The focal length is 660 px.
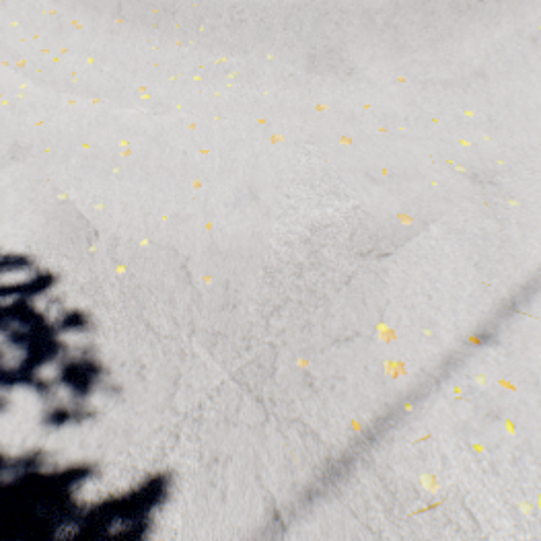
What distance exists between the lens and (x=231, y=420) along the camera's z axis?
489cm

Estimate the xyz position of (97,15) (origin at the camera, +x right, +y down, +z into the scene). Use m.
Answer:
(-2.41, -3.52, 8.49)

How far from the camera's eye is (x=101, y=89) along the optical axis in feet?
24.1

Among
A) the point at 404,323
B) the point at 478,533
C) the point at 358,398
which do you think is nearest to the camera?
the point at 478,533

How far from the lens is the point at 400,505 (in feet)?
15.1

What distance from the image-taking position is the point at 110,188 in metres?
6.29

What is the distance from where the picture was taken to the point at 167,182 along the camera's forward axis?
20.9ft

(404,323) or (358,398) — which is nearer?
(358,398)

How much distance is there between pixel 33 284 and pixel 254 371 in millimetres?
1974

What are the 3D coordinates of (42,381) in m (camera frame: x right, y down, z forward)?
(-1.68, 0.78, 4.97)

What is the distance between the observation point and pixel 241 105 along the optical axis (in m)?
7.24

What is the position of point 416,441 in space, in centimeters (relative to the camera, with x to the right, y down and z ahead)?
(95, 108, 488)

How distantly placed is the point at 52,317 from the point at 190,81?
3.50 metres

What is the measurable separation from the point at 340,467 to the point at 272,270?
5.49 ft

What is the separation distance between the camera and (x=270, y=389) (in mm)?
5056

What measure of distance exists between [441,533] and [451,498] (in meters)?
0.23

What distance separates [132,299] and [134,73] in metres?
3.38

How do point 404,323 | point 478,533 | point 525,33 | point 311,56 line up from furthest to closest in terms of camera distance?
point 525,33 > point 311,56 > point 404,323 > point 478,533

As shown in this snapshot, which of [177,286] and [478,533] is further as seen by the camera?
[177,286]

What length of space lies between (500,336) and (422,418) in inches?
39.4

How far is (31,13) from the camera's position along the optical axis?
8.48 meters

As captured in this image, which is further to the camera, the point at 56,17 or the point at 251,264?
the point at 56,17

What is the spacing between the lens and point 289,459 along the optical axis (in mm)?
4748
